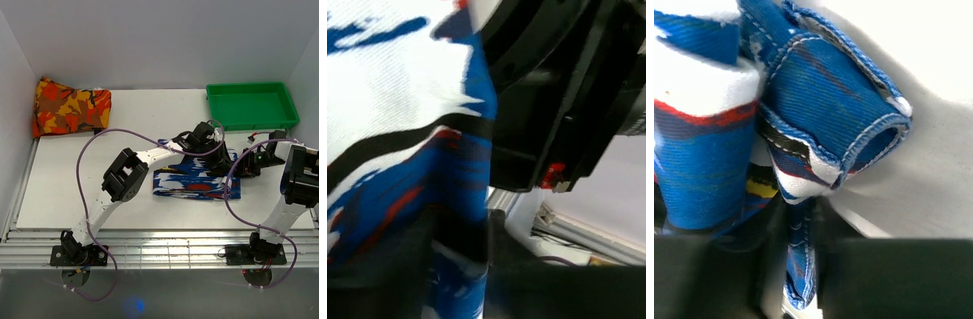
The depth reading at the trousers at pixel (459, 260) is 0.129 m.
